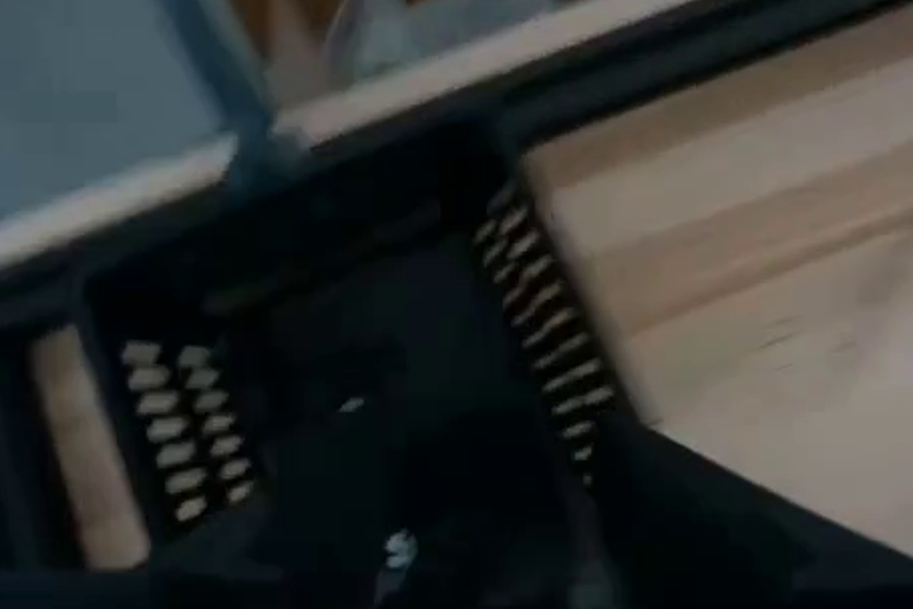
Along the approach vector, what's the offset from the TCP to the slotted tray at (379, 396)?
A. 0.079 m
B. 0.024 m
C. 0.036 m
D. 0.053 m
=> A.
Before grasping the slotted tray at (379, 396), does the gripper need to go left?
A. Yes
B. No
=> A.
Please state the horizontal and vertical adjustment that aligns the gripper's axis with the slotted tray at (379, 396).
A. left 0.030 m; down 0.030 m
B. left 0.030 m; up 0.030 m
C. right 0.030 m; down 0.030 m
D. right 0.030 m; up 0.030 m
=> A.
